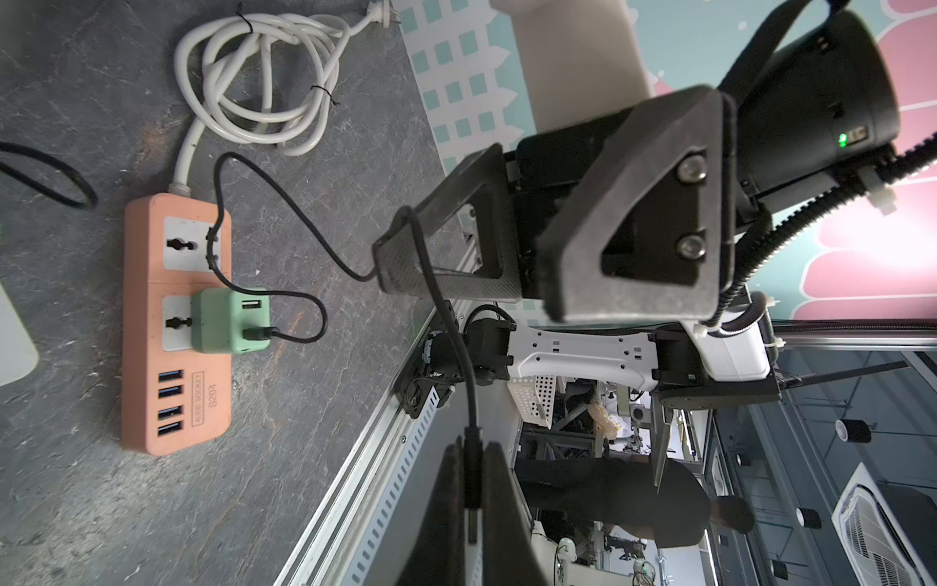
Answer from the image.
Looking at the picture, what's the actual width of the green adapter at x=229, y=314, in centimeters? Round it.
5 cm, roughly.
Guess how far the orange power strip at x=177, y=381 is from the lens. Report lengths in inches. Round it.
Maybe 8 in.
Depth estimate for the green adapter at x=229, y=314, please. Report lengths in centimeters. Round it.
It's roughly 21 cm from the lens.
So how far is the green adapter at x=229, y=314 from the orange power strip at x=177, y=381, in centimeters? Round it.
About 6 cm, straight-line.
